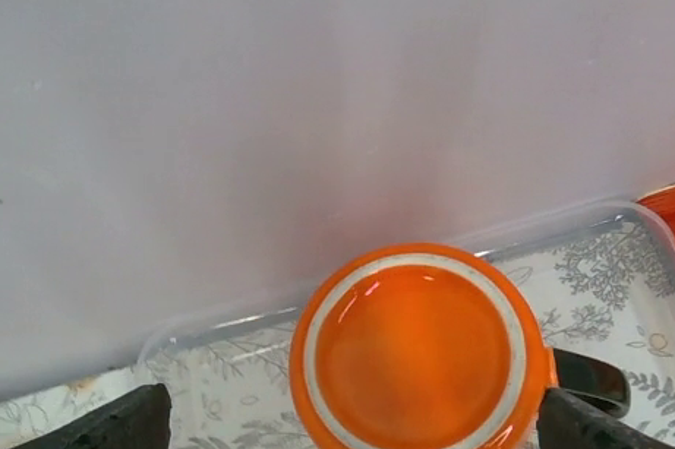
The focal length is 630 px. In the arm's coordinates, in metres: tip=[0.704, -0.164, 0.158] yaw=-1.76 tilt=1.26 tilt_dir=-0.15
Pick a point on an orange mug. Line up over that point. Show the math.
Orange mug: pixel (425, 364)
Spot straight below the gripper: (372, 439)
Error right in the image ≈ 0.017 m
Error up in the image ≈ 0.023 m
Image right, in the arm's axes = (cos(yaw), sin(yaw)) = (cos(-1.76), sin(-1.76)) = (-0.188, -0.982)
Image up, in the arm's axes = (-sin(yaw), cos(yaw)) = (0.982, -0.188)
Move = error right * image right + error up * image up = 0.017 * (-0.188, -0.982) + 0.023 * (0.982, -0.188) = (0.019, -0.021) m
Goal = tip + move = (0.704, -0.164) + (0.019, -0.021) = (0.723, -0.185) m
Distance to move = sqrt(0.019^2 + (-0.021)^2) = 0.028 m
Lined up to begin with (within 0.02 m)? 0.028 >= 0.02, so no
